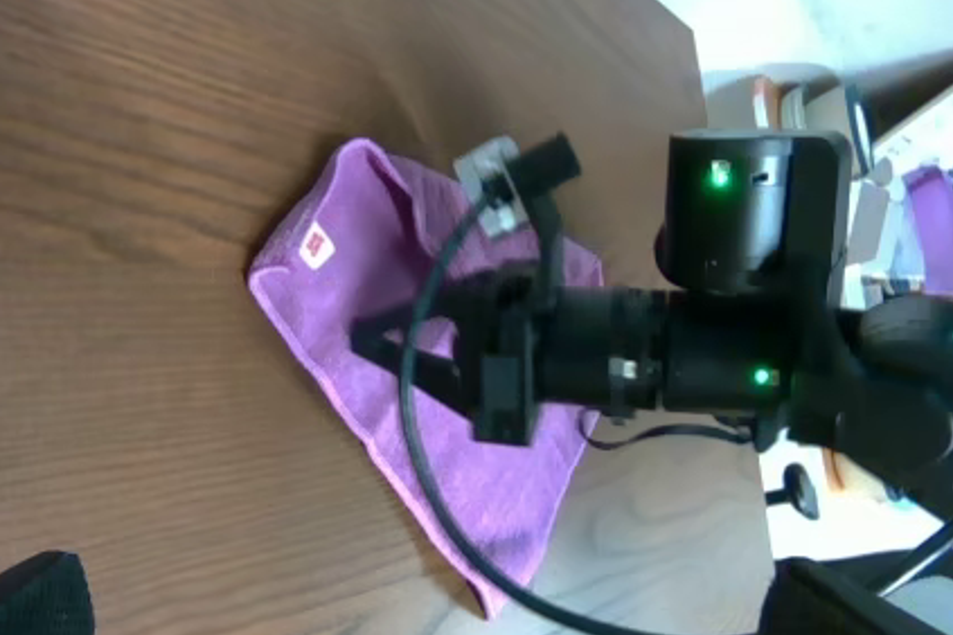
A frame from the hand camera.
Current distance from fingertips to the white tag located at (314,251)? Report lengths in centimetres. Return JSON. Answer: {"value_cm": 29.5}
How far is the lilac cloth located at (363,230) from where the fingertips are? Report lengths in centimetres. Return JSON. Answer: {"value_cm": 32.6}
